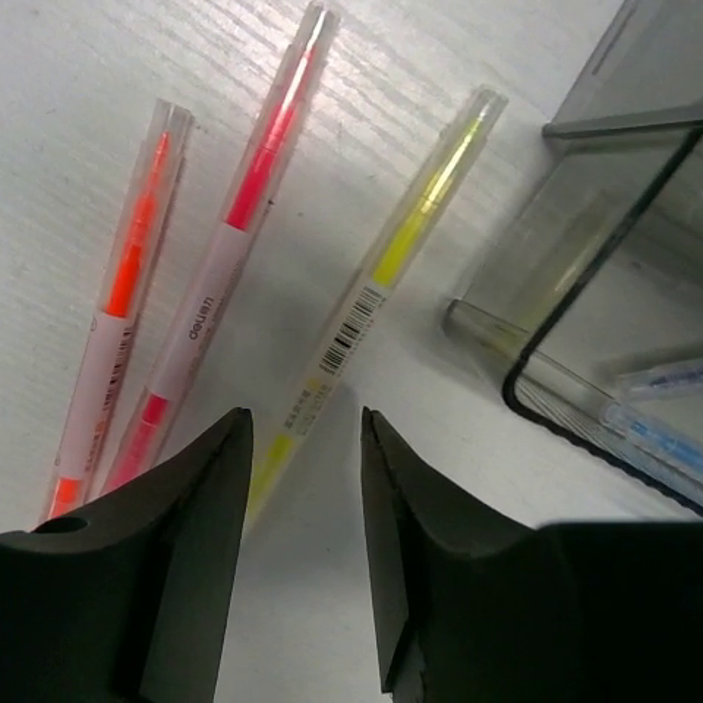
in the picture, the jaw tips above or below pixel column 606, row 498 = above
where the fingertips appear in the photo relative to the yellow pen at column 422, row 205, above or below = below
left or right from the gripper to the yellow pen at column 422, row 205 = right
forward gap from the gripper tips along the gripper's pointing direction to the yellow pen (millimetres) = 40
